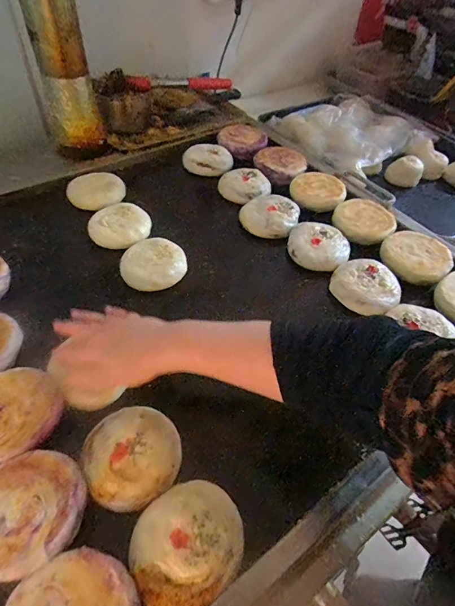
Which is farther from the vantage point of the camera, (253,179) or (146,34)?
(146,34)

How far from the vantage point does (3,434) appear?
0.383 metres

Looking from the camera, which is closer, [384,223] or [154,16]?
[384,223]

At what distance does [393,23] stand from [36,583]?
1781 mm

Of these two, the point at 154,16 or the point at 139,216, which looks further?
the point at 154,16

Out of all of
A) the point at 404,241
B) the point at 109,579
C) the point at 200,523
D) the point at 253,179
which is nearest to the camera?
the point at 109,579

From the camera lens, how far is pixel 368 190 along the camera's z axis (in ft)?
2.471

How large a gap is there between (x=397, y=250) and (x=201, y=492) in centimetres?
48.4

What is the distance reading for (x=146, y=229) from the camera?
2.097 feet

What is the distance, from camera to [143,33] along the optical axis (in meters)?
1.107

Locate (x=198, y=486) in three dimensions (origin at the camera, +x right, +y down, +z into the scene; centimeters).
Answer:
(-2.9, 18.2, 37.3)

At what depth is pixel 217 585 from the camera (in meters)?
0.327

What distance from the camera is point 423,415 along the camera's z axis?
0.803ft

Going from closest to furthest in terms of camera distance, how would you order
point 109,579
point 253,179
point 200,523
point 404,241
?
point 109,579, point 200,523, point 404,241, point 253,179

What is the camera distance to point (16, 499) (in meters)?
0.348

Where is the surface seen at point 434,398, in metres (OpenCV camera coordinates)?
(0.133, 0.061, 0.240)

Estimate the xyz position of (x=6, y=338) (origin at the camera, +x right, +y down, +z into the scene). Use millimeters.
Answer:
(-270, 43, 458)

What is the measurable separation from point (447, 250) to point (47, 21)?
0.762 m

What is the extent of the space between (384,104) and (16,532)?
1.332m

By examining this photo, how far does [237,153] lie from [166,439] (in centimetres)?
61.9

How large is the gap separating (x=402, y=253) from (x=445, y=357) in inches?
15.68

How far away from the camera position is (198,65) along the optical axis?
109.4 cm

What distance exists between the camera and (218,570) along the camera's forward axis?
0.330m
